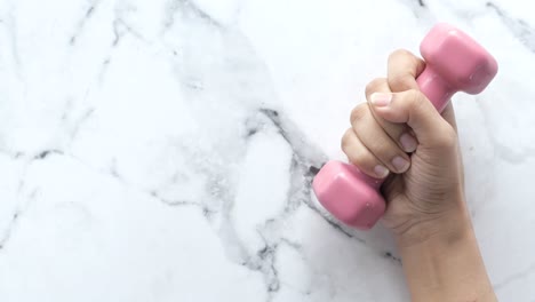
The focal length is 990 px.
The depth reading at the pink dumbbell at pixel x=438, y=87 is 29.5 inches.
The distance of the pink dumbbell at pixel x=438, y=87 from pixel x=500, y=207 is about 5.3 inches.
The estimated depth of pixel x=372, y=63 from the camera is 32.2 inches.
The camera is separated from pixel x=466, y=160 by 32.3 inches.
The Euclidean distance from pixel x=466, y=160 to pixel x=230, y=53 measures 8.4 inches.
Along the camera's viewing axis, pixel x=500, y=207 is 32.4 inches out.
